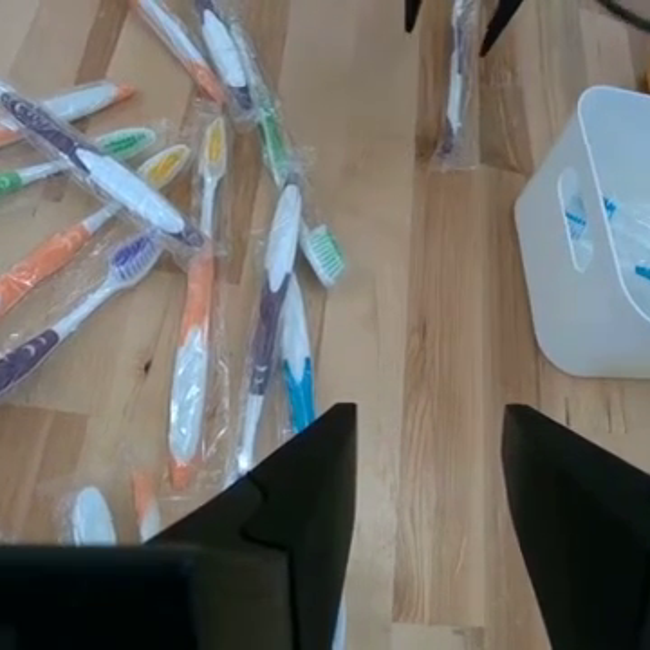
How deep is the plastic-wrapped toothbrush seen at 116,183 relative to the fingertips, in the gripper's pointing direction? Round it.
Approximately 18cm.
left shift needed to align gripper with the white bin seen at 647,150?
No.
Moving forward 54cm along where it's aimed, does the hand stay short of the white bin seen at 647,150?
No.
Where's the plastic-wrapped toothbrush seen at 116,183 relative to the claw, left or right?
Left.
